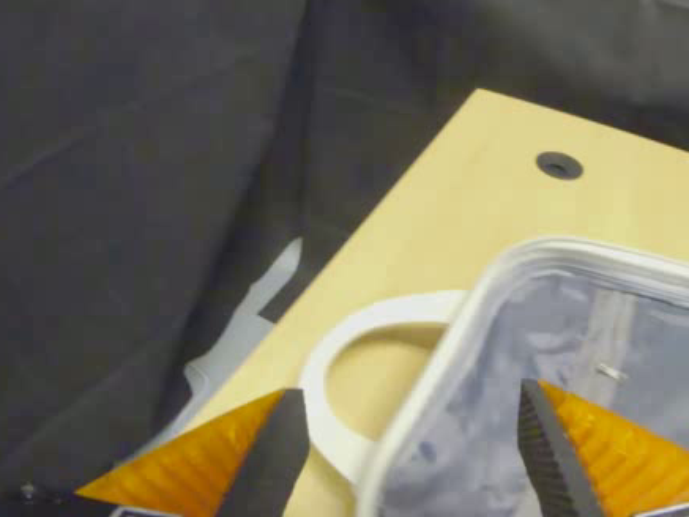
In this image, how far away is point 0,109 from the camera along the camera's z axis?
0.532 m

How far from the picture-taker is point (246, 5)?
0.815 meters

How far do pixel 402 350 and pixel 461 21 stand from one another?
0.822 m

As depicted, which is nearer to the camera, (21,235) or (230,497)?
(230,497)

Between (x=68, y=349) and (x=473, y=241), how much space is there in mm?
722

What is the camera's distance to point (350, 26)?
1027 mm

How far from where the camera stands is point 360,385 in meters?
0.355

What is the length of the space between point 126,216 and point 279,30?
51.5cm

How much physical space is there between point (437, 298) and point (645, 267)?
178mm

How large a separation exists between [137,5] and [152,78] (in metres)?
0.140

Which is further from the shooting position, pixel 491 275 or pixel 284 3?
pixel 284 3

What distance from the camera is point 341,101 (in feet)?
3.814

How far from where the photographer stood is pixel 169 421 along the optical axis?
1129 millimetres

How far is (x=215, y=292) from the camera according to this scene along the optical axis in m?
1.201

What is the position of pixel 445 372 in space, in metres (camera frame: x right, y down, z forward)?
(0.059, 0.080, 0.296)

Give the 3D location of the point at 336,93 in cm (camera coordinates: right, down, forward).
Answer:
(-2.6, -44.9, 115.9)

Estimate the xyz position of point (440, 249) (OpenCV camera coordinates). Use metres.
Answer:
(0.091, -0.009, 0.471)

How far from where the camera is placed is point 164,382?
1074 mm

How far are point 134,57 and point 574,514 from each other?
0.813 metres

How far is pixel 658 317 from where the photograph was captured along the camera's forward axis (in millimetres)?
343

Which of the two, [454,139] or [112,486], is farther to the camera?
[454,139]

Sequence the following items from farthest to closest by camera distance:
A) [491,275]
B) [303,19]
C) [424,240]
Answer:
[303,19] → [424,240] → [491,275]

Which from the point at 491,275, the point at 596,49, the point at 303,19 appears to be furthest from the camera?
the point at 303,19
